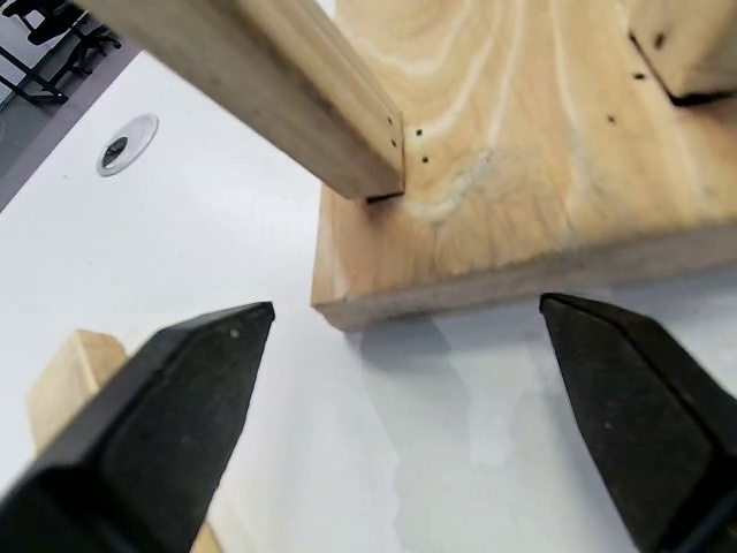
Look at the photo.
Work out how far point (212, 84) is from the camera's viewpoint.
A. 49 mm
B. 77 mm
B
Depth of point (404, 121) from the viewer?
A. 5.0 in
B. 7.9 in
A
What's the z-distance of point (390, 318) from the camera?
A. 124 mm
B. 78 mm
A
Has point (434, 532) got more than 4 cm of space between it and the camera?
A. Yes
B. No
A
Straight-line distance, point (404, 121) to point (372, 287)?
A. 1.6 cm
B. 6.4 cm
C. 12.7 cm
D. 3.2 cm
B
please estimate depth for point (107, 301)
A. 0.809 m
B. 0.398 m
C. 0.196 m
C
